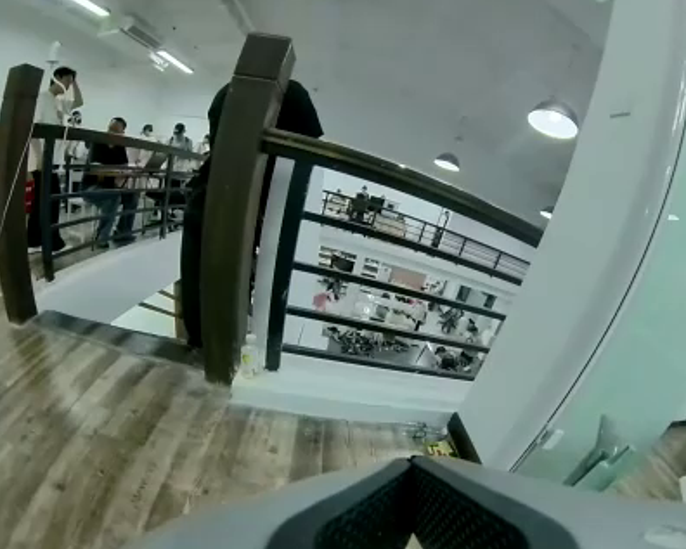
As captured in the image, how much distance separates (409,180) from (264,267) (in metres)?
0.618

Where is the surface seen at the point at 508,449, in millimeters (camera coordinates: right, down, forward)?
(555, 592, 645)

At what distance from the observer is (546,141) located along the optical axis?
387.9cm

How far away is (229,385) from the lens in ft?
3.422

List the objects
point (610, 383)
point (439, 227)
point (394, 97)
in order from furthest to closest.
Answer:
point (439, 227), point (394, 97), point (610, 383)

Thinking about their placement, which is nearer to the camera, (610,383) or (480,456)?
(610,383)

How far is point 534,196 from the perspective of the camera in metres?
5.057

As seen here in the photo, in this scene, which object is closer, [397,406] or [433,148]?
[397,406]

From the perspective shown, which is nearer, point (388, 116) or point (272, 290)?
point (272, 290)

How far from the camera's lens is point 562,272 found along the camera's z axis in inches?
26.08

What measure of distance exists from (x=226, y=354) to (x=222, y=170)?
0.664m

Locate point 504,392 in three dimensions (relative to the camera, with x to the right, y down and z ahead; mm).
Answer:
(579, 414, 756)

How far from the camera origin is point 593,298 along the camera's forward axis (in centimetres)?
52.1

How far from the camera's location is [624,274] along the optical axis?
0.455 m

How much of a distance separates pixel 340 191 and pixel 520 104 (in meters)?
3.920

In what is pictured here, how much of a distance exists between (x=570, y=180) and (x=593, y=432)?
3.067ft

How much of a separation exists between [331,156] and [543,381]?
0.986m

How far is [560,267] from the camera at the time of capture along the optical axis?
2.221 feet

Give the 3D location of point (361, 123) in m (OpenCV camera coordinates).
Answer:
(0.262, -3.058, 5.165)

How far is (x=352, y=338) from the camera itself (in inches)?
219.00

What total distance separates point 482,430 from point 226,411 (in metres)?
1.027

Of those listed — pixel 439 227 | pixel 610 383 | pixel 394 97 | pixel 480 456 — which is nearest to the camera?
pixel 610 383

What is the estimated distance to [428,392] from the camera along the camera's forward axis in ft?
3.662
